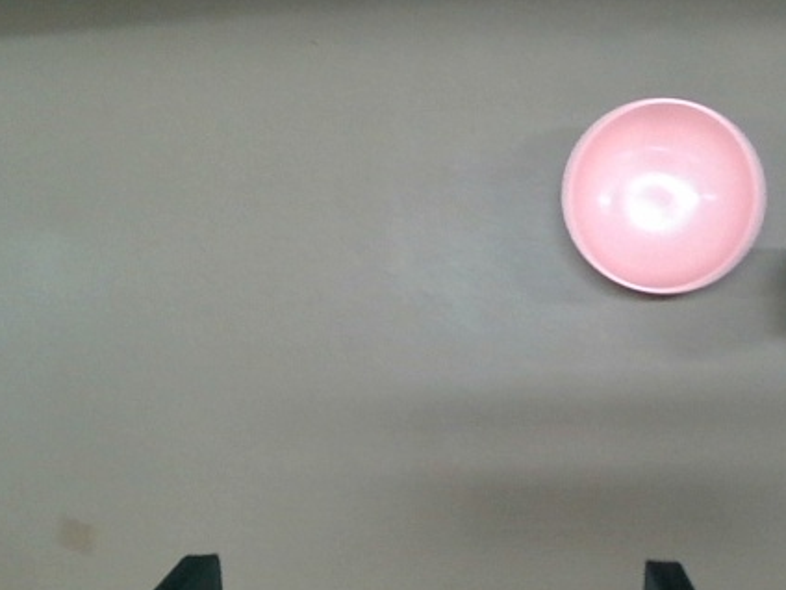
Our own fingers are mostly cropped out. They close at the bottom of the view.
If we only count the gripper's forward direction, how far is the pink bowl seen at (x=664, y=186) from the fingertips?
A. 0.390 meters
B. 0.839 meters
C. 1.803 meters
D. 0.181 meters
A

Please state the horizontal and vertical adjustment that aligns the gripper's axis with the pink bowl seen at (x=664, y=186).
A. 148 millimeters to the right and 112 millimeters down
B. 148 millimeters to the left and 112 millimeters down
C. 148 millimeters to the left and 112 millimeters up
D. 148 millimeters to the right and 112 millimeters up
D

